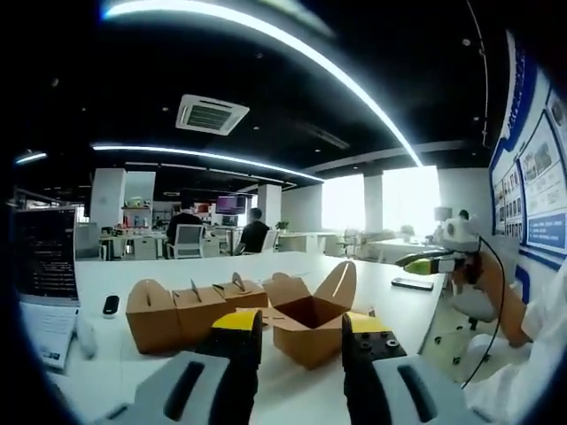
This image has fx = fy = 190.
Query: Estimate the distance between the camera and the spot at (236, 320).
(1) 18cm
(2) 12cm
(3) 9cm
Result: 3
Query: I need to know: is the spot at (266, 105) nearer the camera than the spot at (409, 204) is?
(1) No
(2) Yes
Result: 2
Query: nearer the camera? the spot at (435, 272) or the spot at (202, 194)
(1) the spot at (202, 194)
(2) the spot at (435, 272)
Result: 2
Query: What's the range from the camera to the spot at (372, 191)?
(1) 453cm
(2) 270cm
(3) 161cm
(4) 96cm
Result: 1
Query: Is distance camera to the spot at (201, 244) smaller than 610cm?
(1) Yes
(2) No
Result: 1
